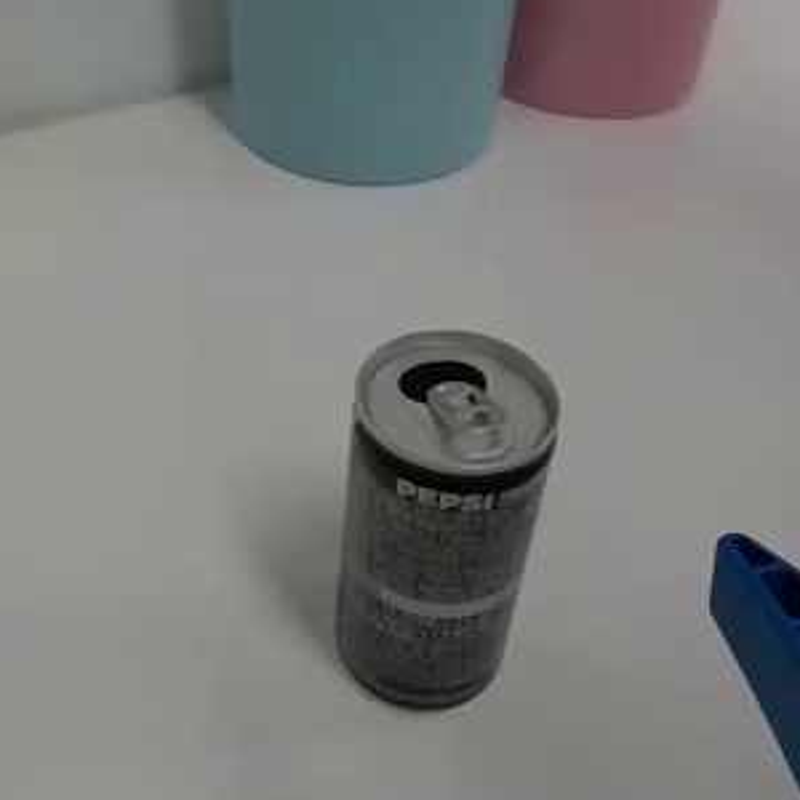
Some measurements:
The can measures 5.0 cm across.
Lengthwise, the can comes in at around 11.1 cm.
The camera is separated from the can by 25.7 cm.
